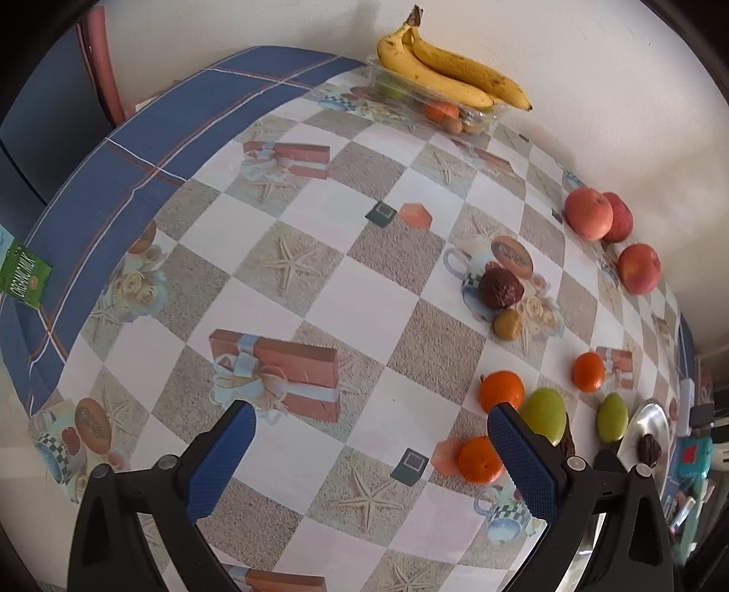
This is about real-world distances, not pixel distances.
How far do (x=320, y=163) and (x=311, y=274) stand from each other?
0.118m

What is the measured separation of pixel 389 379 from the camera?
0.191 m

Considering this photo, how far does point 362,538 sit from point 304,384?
0.392 feet

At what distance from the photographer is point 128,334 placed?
0.527 feet

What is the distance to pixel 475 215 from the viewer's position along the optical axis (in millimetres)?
248

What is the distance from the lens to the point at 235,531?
137 millimetres

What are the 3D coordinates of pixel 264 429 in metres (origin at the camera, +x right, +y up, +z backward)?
(-0.068, -0.071, -0.165)

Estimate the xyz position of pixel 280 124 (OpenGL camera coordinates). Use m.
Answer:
(-0.097, 0.216, -0.243)

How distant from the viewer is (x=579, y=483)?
5.1 centimetres

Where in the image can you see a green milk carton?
(23, 276)

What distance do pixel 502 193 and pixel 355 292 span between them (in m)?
0.210

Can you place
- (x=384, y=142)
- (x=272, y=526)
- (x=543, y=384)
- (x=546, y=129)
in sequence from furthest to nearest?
(x=546, y=129) → (x=384, y=142) → (x=543, y=384) → (x=272, y=526)

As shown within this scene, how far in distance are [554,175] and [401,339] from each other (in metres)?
0.372

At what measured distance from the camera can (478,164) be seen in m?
0.276

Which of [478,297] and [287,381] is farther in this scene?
[478,297]

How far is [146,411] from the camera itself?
14.9 centimetres

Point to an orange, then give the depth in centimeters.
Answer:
(479, 460), 15.9 centimeters

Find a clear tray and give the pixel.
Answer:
(392, 87)

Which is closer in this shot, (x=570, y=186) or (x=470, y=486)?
(x=470, y=486)

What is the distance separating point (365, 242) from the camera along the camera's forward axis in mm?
218
